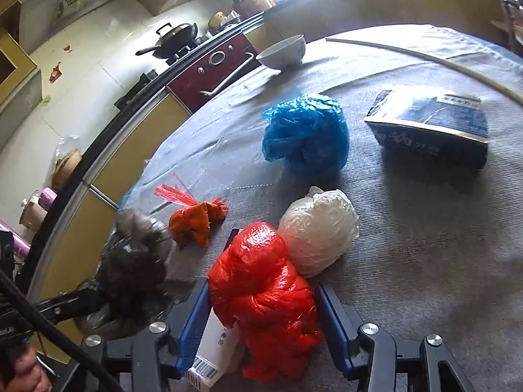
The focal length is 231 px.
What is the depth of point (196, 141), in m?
0.419
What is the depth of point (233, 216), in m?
0.217
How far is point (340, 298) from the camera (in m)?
0.121
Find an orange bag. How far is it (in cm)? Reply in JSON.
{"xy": [197, 221], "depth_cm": 21.8}
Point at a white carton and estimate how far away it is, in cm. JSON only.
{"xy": [209, 363], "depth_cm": 12.2}
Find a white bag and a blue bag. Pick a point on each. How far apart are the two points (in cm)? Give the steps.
White bag: at (319, 232), depth ≈ 11.6 cm
Blue bag: at (306, 135), depth ≈ 14.6 cm
Gap in the image plane ≈ 6.4 cm
Depth gap = 14.6 - 11.6 = 3.0 cm
Straight-line distance = sqrt(gap in the image plane^2 + depth gap^2) = sqrt(6.4^2 + 3.0^2) = 7.1 cm
